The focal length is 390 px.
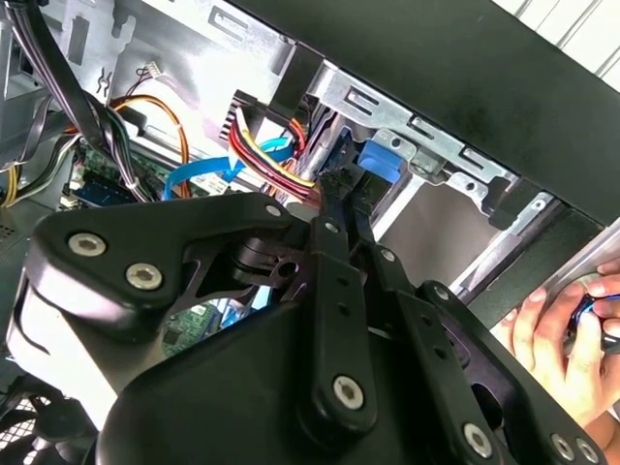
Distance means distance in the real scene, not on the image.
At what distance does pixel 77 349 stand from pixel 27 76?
0.204 meters

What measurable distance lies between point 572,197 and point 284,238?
0.105 meters

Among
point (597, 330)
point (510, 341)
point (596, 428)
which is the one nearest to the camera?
point (597, 330)

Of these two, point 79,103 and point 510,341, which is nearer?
point 79,103

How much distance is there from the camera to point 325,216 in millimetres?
125

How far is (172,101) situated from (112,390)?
274 millimetres

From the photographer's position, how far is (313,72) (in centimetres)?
12.2

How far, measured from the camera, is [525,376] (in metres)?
0.095

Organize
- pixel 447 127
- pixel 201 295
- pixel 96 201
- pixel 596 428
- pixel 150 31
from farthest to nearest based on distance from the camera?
1. pixel 596 428
2. pixel 96 201
3. pixel 150 31
4. pixel 447 127
5. pixel 201 295

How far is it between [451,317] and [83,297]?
90 mm

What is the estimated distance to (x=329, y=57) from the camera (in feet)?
0.382

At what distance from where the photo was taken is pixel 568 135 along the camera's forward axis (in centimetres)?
12.5

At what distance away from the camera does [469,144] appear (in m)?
0.131

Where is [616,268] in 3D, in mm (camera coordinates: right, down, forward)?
(282, 35, 348)

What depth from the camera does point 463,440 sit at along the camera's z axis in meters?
0.063

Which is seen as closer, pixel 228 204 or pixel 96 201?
pixel 228 204

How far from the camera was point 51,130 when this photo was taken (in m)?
0.245

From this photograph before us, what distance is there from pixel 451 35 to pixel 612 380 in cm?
40.7

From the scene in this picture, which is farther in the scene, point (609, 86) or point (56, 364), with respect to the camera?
point (609, 86)

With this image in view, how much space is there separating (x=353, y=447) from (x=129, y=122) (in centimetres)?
30.7

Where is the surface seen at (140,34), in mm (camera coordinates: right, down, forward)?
(-119, -139, 270)

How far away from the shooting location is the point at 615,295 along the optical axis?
33.5cm

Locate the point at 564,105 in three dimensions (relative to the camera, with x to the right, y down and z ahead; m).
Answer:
(0.081, -0.040, 0.121)
